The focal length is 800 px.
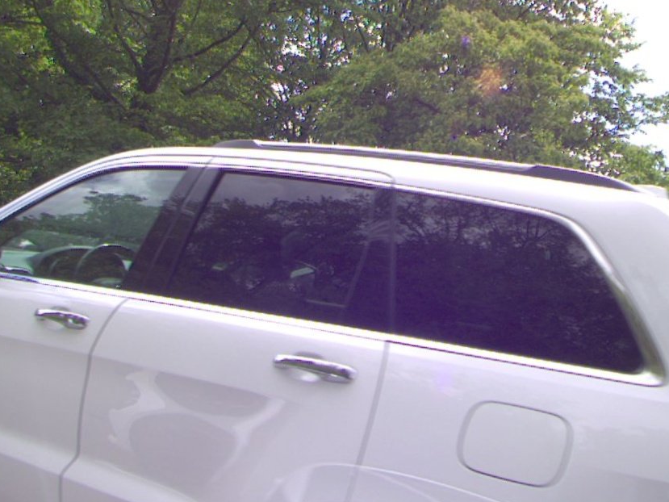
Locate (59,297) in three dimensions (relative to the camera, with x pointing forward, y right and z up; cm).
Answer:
(263, -85, -14)

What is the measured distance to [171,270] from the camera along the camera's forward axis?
239cm

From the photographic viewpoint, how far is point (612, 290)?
173 centimetres

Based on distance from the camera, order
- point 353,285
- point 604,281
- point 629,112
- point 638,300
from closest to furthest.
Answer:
point 638,300
point 604,281
point 353,285
point 629,112

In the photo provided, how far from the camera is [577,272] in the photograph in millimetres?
1822

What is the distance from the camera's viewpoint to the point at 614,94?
11.9 meters

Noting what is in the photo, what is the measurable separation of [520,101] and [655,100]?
385cm

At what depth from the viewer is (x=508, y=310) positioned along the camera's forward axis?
6.21 ft

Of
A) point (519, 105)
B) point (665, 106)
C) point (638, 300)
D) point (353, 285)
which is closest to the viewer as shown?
point (638, 300)

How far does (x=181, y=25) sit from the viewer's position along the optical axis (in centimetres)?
1320

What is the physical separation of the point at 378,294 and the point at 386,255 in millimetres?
111

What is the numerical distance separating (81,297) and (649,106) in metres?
10.9

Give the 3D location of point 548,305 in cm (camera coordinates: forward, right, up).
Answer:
(187, 52, -13)

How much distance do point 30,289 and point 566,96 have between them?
7.35 m

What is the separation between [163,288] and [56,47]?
45.2 feet

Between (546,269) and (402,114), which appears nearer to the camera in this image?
(546,269)

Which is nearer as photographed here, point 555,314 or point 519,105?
point 555,314

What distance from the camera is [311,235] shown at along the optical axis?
13.1ft

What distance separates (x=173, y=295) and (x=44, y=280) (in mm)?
627

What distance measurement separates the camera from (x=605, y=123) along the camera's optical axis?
1118 centimetres

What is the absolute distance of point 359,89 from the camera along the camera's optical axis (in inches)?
403

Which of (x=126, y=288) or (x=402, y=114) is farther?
(x=402, y=114)

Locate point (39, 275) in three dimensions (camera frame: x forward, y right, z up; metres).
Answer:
(2.80, -0.97, -0.08)
